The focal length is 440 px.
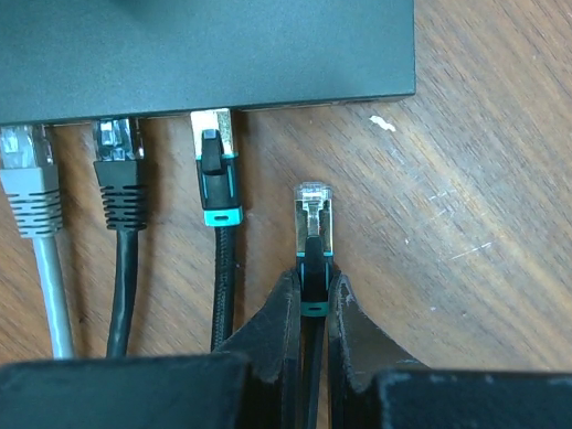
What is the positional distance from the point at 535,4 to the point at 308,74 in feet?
0.259

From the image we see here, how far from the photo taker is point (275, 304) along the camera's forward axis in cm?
11.2

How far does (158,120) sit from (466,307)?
0.404 feet

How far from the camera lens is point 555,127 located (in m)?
0.137

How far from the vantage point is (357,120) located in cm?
14.0

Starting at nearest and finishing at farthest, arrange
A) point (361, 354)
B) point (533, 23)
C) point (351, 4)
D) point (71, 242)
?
1. point (361, 354)
2. point (351, 4)
3. point (533, 23)
4. point (71, 242)

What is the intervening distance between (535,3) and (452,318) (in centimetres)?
10.7

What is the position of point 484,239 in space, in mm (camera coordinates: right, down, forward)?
(68, 9, 145)

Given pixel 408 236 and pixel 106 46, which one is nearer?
pixel 106 46

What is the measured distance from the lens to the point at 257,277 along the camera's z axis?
0.499 feet

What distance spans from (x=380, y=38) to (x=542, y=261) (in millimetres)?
96

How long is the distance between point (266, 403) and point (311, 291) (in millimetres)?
89

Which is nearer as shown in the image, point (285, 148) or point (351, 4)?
point (351, 4)

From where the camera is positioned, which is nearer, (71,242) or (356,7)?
(356,7)

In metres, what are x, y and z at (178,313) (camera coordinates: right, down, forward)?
(-0.038, 0.035, 0.156)

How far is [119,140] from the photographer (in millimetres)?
129

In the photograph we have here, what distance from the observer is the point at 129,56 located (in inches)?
4.59

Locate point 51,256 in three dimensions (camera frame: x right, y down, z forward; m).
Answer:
(-0.074, 0.013, 0.142)

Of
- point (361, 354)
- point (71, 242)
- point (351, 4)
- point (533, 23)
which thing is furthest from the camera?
point (71, 242)

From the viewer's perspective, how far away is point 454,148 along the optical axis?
0.459 ft

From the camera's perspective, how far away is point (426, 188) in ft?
0.469

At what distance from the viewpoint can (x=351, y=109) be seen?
0.140m
